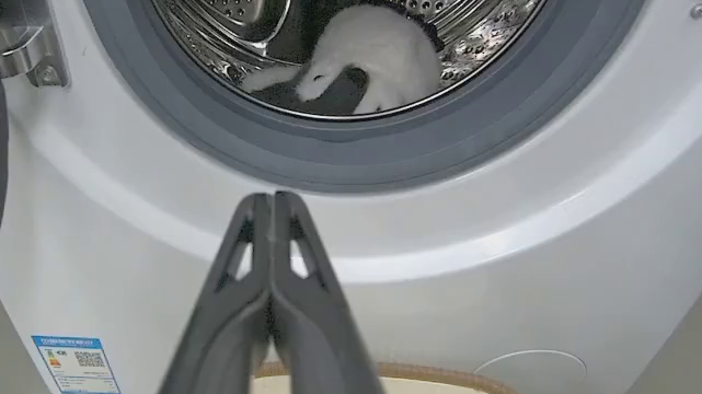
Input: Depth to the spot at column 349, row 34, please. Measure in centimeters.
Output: 59.7cm
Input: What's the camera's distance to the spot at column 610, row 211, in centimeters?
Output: 42.7cm
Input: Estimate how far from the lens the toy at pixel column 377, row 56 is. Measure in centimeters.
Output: 57.6cm
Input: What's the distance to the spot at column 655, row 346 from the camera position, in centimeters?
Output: 54.2cm
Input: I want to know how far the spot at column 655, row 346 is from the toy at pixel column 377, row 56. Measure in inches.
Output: 15.4in
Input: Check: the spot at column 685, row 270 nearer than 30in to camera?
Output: yes
